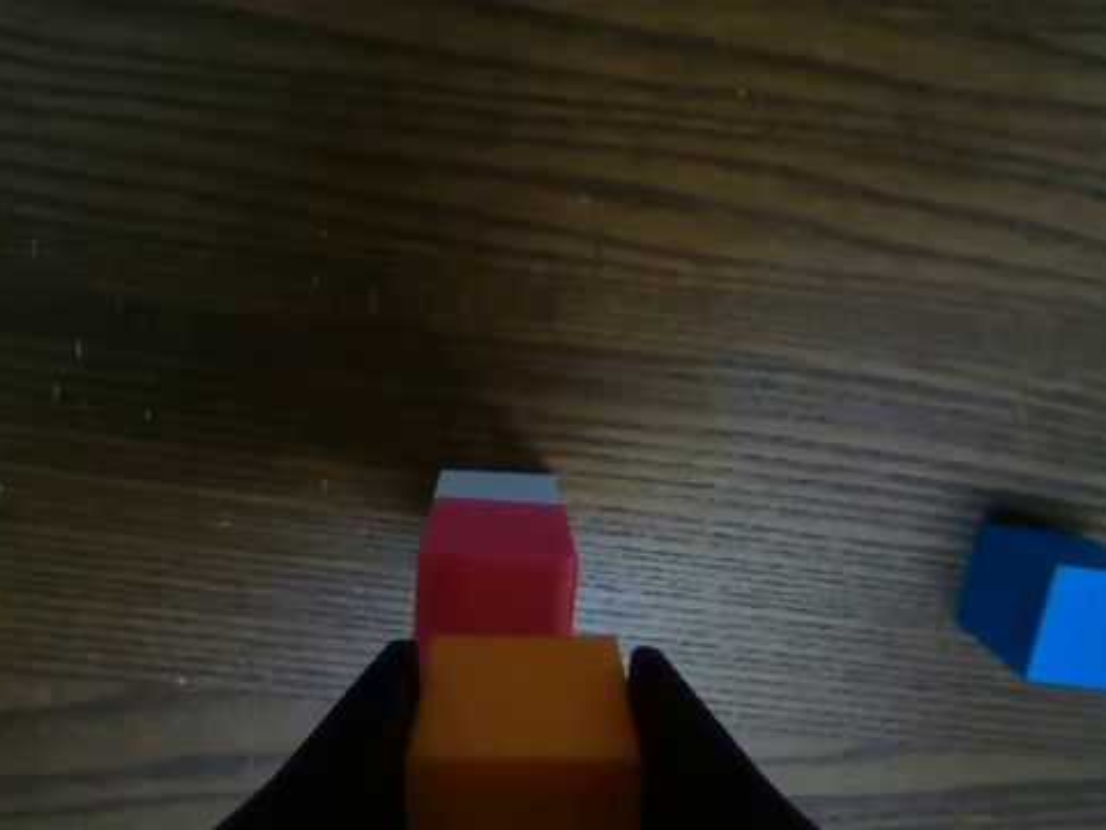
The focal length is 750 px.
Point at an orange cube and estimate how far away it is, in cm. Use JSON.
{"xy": [521, 750], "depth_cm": 7.8}
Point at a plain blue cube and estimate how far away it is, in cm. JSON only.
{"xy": [1065, 609], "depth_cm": 15.0}
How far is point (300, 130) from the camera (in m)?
0.15
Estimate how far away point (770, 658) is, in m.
0.18
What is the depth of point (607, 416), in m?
0.17
